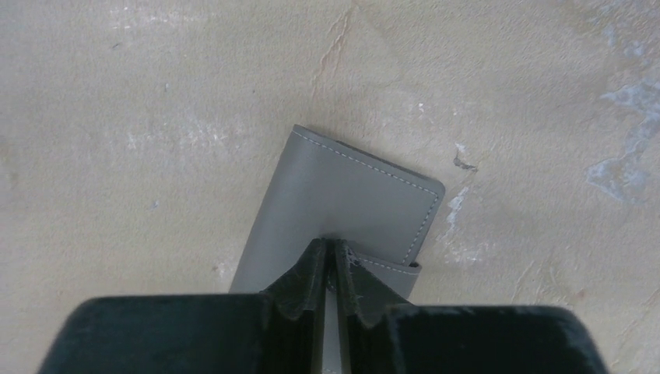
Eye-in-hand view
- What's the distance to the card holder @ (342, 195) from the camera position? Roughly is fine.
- 16 cm
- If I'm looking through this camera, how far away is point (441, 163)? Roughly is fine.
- 16 cm
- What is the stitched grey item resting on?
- It is lying on a scuffed beige surface.
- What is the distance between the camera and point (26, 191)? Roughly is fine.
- 17 cm
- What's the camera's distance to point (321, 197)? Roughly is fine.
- 16 cm
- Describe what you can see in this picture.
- A grey wallet-like item with light stitching lies on a worn, beige surface, with the dark jaws of your gripper over its lower part.
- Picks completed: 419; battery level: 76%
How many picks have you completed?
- You asked about completed picks, and I have done 419.
